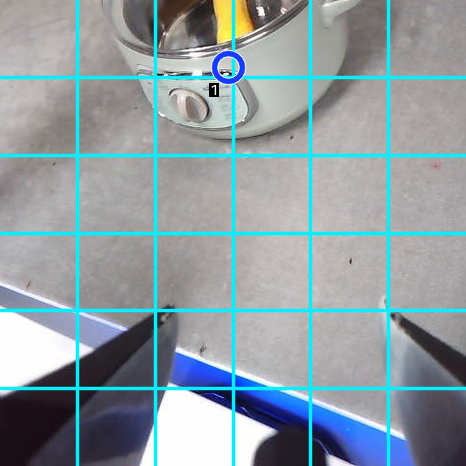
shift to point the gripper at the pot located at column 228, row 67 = Left 0.050 meters, then up 0.067 meters.
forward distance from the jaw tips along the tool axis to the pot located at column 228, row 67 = 0.312 meters.
